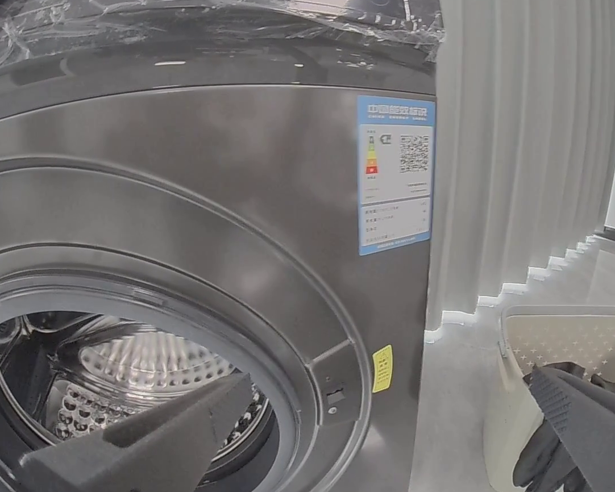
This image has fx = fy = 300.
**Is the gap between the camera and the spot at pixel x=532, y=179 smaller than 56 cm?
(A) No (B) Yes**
(A)

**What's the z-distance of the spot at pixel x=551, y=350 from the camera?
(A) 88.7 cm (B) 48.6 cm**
(B)

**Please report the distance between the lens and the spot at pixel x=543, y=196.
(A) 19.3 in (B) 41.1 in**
(B)

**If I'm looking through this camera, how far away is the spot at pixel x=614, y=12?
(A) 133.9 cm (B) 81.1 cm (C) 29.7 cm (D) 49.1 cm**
(B)

